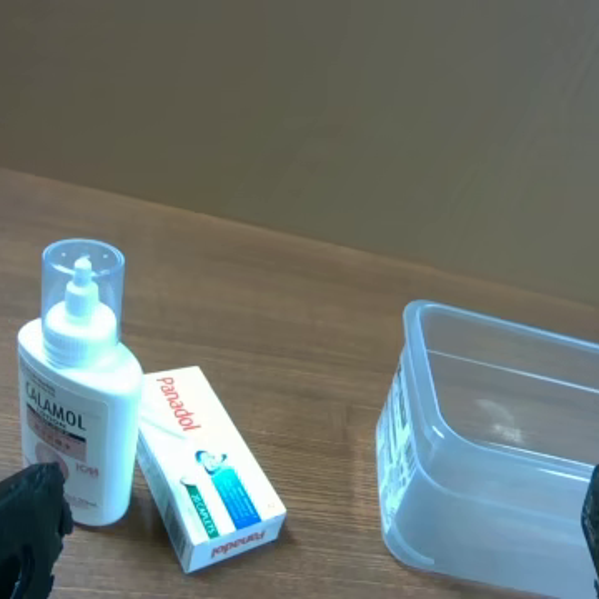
If the white round-topped bottle at (x=79, y=366) were slid sideways to the farther side edge of the photo, which edge would it reach, right or left?
Answer:
Right.
Could the gripper sweep through the whole left half of the photo and hit the white round-topped bottle at (x=79, y=366)?
Answer:
Yes.
